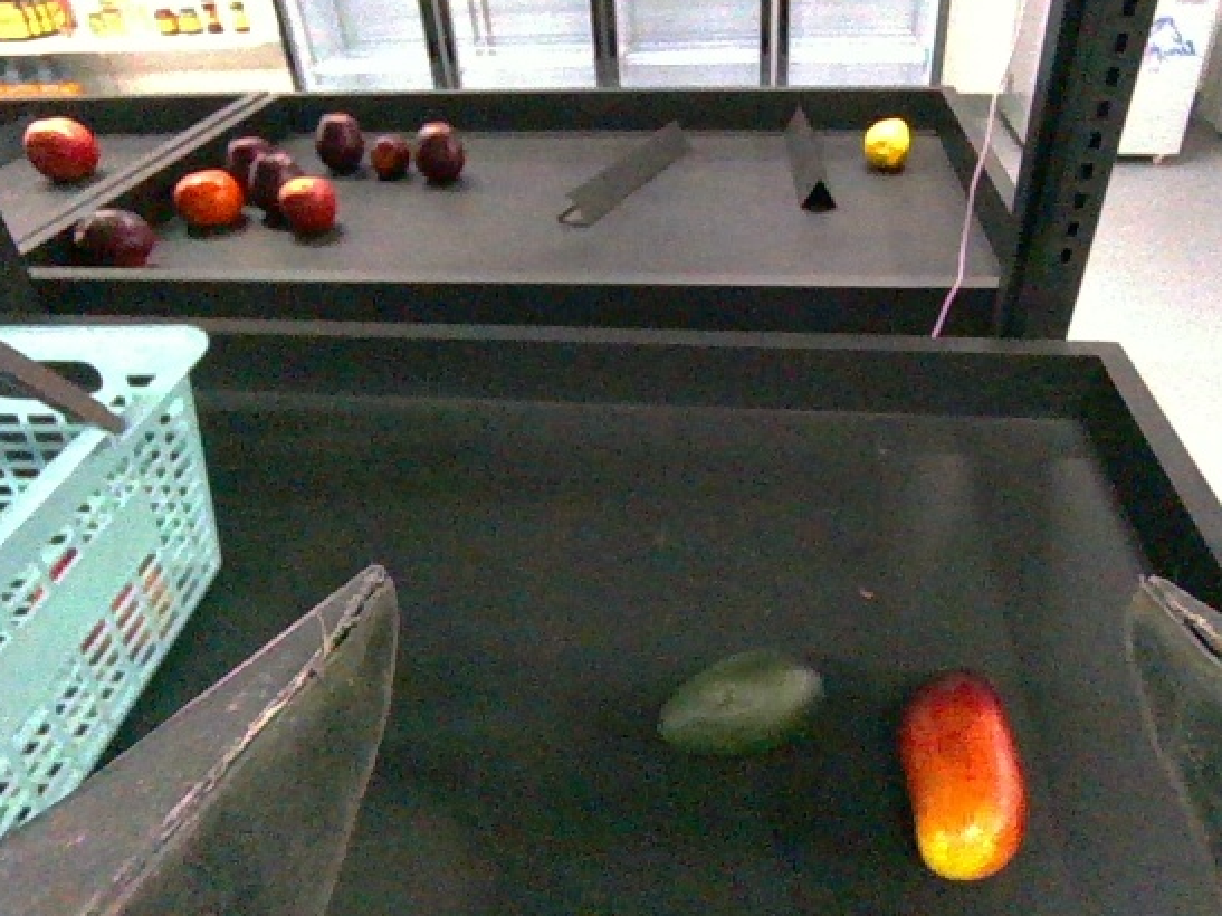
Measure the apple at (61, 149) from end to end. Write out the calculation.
True size ≈ 10.2 cm
Opposite edges: (61, 117), (61, 182)
Size in pixels = 182 − 117 = 65 px
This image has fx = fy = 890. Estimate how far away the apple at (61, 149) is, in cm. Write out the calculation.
Depth = focal length × true size / size in pixels = 890 × 10.2 / 65 = 139.7 cm
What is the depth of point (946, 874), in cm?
44.6
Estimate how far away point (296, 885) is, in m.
0.079
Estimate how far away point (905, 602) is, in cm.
61.9
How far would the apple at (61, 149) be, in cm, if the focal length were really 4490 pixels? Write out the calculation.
Depth = focal length × true size / size in pixels = 4490 × 10.2 / 65 = 704.6 cm
